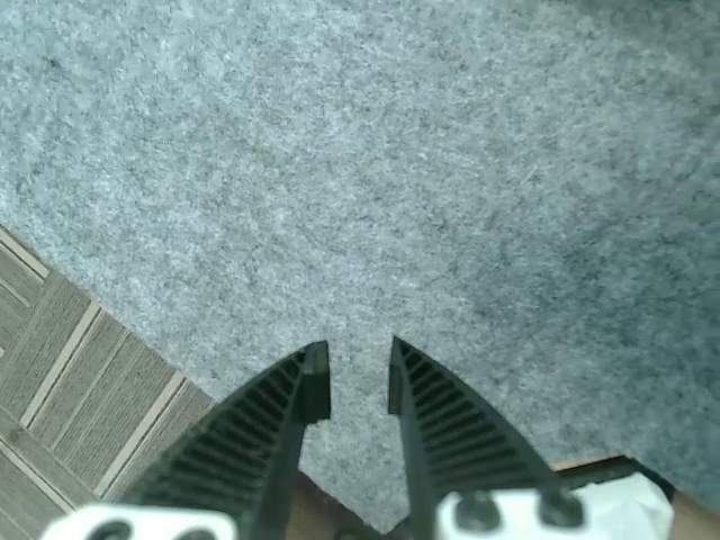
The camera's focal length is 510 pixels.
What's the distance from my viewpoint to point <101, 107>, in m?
It's roughly 0.209 metres from the lens.
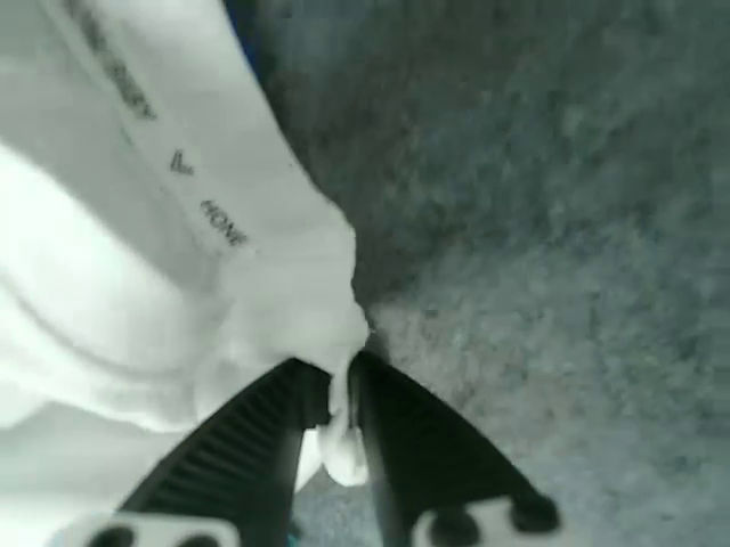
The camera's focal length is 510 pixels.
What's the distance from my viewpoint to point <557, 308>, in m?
It's roughly 0.138 metres from the lens.
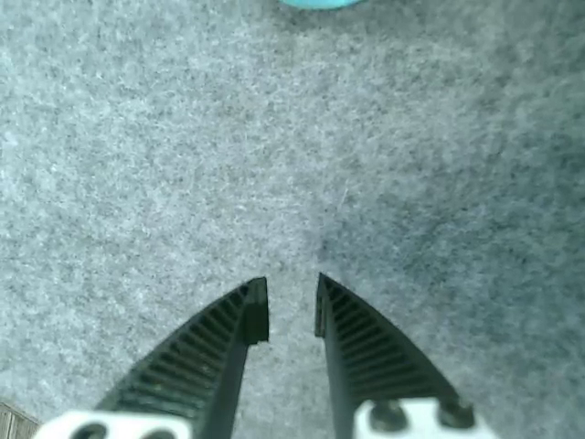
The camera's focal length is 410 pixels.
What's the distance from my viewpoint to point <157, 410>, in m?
It's roughly 0.080 metres from the lens.
